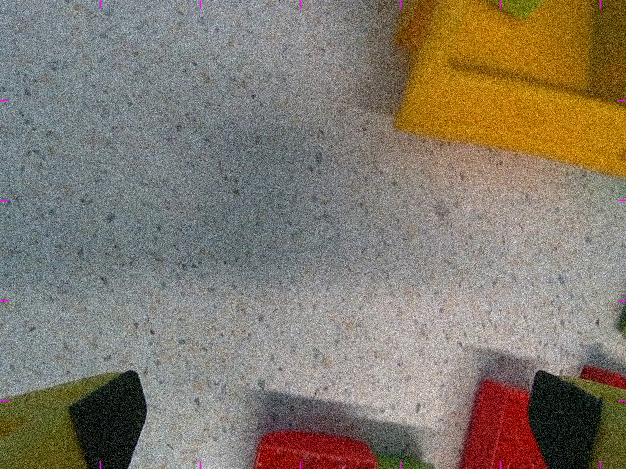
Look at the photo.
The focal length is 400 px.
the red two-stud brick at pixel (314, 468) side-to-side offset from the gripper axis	Left 0.009 metres
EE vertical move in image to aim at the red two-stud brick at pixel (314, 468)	Down
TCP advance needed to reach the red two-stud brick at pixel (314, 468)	0.035 metres
